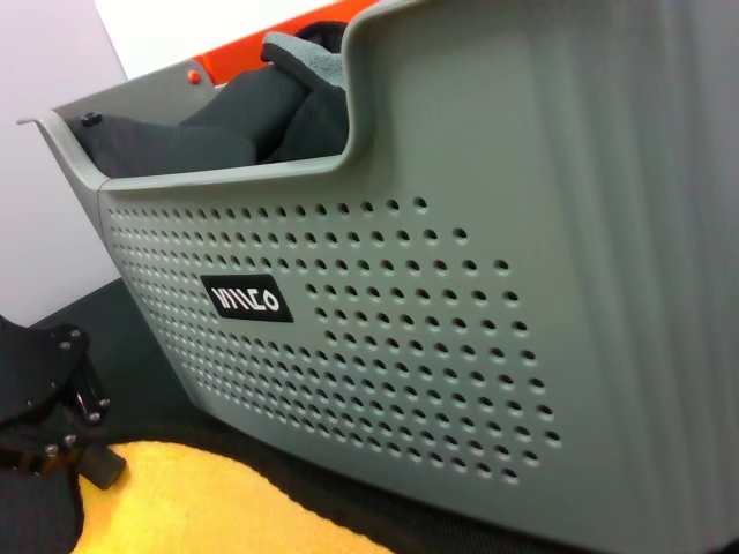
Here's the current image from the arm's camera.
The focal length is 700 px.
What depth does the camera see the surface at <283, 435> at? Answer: Depth: 343 mm.
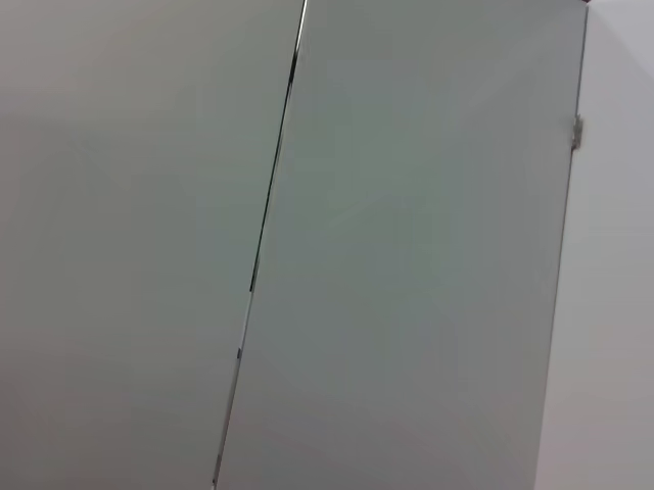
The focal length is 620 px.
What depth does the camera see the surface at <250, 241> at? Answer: Depth: 758 mm.
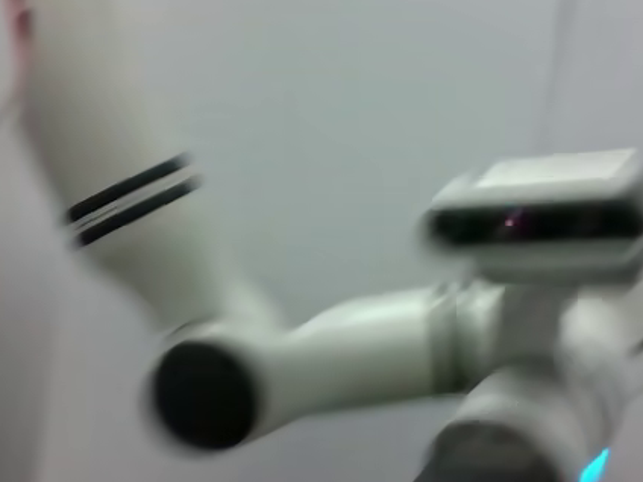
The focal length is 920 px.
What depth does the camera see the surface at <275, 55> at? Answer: Depth: 810 mm.
